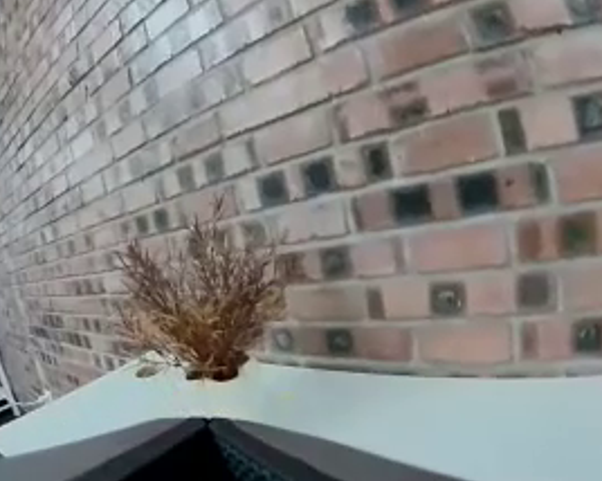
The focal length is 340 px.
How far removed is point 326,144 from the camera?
0.453 meters

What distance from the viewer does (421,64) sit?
38.3cm

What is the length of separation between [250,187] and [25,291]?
3.962ft

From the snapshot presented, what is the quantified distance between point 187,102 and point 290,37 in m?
0.211

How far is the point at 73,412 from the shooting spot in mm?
445

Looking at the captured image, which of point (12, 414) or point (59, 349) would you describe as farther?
point (12, 414)

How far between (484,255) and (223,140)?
399 mm

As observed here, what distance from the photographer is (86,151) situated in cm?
69.9

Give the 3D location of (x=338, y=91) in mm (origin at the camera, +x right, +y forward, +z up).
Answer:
(53, 431, 191)

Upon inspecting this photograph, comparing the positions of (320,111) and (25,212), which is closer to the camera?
(320,111)

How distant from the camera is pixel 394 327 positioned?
45.7cm

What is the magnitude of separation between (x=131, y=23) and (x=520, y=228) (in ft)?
2.404

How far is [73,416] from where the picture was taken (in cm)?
43.1

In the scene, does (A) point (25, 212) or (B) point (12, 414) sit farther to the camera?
(B) point (12, 414)

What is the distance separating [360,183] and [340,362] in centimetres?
26.2

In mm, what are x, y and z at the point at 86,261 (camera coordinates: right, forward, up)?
(-570, 788, -55)

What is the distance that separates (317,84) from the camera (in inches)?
17.34

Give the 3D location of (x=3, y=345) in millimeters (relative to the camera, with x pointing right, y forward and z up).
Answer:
(-1763, 1487, -639)

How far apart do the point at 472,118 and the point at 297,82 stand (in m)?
0.226

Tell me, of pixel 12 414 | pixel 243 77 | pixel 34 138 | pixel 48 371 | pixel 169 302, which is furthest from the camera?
pixel 12 414

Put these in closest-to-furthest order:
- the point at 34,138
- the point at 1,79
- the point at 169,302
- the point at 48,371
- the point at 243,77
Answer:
the point at 169,302
the point at 243,77
the point at 34,138
the point at 1,79
the point at 48,371

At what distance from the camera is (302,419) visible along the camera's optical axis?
39.8 centimetres

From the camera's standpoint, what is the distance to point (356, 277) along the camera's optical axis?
470mm
